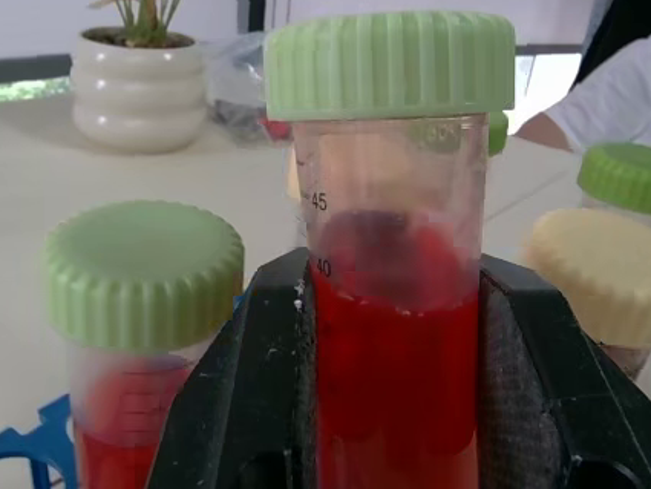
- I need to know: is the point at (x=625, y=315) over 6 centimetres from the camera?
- Yes
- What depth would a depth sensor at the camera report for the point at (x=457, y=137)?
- ~7.4 centimetres
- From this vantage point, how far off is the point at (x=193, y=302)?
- ~9.4 centimetres
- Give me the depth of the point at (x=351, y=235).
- ~8.0 centimetres
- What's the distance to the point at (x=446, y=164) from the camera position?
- ~7.5 centimetres
